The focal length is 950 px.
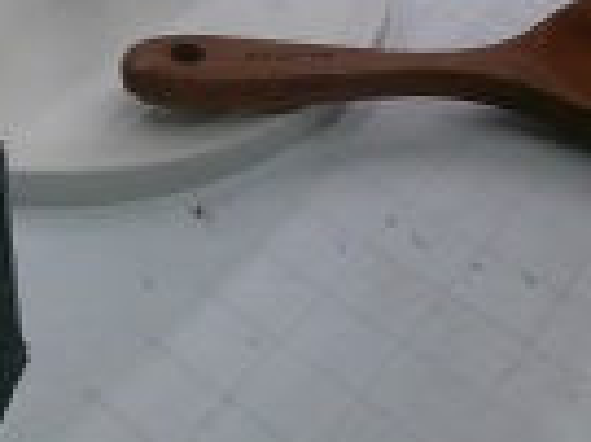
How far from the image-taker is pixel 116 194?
25.5 cm

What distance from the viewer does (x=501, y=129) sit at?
289mm

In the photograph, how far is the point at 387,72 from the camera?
0.266 meters

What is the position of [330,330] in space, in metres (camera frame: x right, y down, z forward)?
(0.008, 0.027, 0.236)

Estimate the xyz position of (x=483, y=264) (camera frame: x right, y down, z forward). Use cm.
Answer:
(4.9, 1.1, 25.3)

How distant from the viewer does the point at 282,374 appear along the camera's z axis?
22.6 centimetres

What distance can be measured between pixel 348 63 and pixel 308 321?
0.246ft

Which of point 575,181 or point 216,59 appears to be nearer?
point 216,59

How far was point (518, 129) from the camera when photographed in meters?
0.290

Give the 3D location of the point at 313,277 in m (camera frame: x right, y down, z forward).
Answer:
(0.004, 0.014, 0.246)

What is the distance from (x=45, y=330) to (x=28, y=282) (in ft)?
0.050

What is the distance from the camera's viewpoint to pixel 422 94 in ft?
0.897

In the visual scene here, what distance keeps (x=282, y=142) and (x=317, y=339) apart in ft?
0.210

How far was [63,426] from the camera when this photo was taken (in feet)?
0.698

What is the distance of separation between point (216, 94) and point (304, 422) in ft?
0.293

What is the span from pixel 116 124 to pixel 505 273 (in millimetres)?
112

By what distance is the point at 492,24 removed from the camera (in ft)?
1.065

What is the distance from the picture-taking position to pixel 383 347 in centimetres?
23.4

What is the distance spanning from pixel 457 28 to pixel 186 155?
116mm
